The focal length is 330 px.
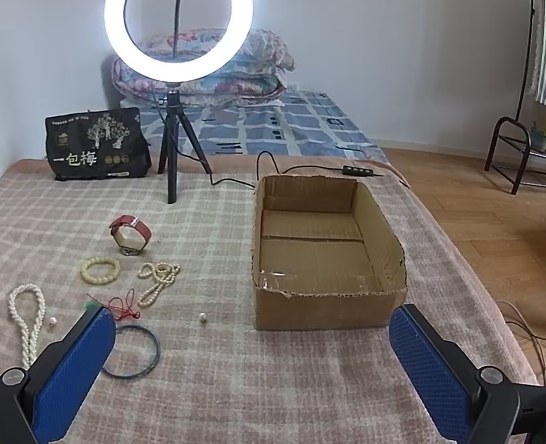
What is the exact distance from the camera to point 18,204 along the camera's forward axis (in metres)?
0.503

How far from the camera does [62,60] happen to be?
0.786 metres

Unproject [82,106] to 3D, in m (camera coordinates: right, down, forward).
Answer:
(-0.680, -0.416, 0.974)

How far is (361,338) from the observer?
1.065ft

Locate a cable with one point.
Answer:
(358, 171)

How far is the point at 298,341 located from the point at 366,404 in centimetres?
10.0

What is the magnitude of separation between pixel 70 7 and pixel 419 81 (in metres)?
1.764

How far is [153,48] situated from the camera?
1.056 m

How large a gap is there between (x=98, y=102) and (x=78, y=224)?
0.870 m

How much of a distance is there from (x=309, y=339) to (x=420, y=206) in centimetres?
42.1

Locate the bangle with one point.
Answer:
(133, 350)

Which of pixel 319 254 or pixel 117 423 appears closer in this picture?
pixel 117 423

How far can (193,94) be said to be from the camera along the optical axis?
3.942 feet

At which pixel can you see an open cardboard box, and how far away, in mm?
(325, 250), 447 mm

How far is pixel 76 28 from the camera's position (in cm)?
82.8

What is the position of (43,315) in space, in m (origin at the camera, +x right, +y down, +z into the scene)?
(-0.272, 0.115, 0.307)

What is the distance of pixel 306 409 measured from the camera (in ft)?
0.835

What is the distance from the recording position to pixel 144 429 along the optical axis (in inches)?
8.80

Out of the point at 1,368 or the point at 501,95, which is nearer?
the point at 1,368

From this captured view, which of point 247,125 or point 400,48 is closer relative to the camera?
point 247,125
